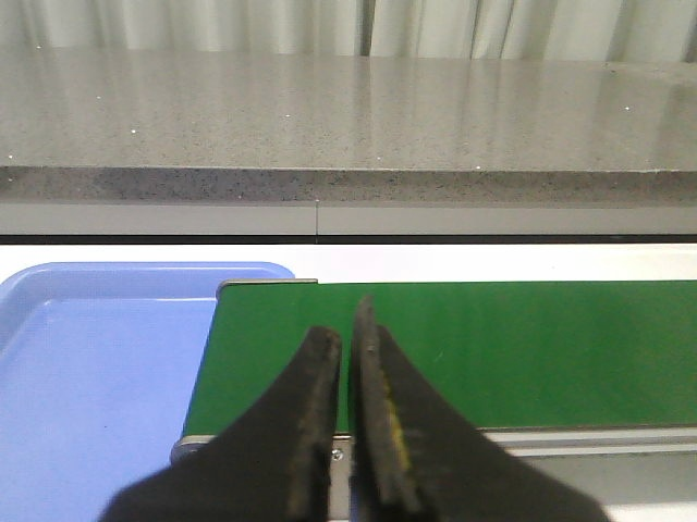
Depth comparison of the blue tray at (88, 371) and the green conveyor belt at (523, 348): the farther is the blue tray.
Looking at pixel (258, 457) and pixel (16, 227), the camera sits closer to pixel (258, 457).
From the lens, pixel (657, 472) is about 33.7 centimetres away.
The camera's distance to pixel (122, 263) is greater than its distance to pixel (422, 370) by 16.2 centimetres.
